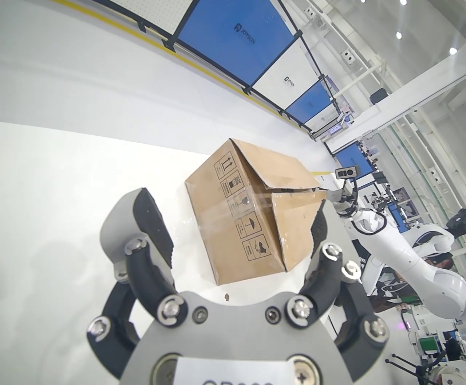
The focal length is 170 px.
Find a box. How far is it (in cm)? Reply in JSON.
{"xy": [255, 202], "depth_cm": 28.4}
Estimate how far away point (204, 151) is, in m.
1.51
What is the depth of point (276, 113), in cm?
377.1
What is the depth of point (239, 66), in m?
2.48
